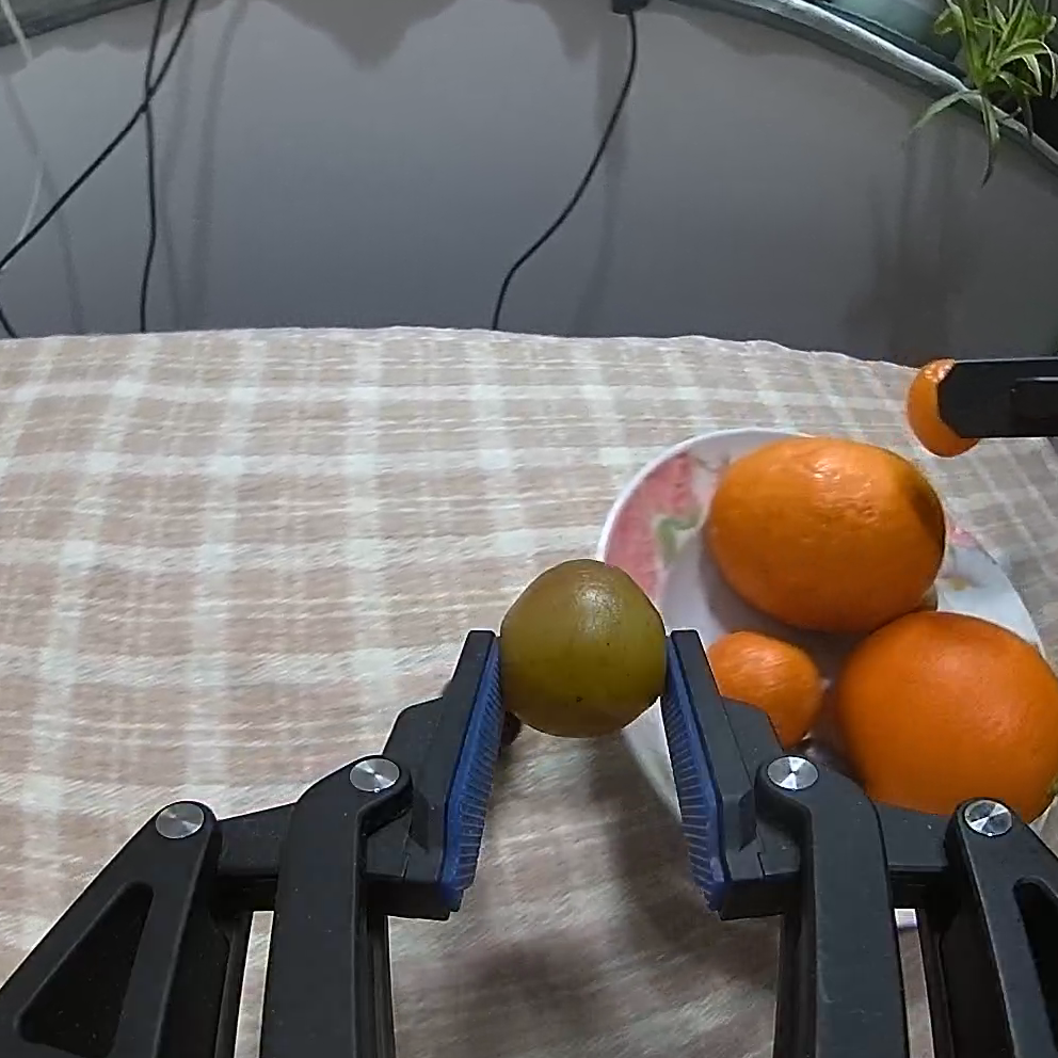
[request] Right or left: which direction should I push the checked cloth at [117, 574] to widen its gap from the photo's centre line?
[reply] left
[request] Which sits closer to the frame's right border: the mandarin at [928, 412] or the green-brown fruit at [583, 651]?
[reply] the mandarin
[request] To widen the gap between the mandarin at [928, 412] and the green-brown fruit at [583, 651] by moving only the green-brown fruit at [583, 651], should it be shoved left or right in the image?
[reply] left
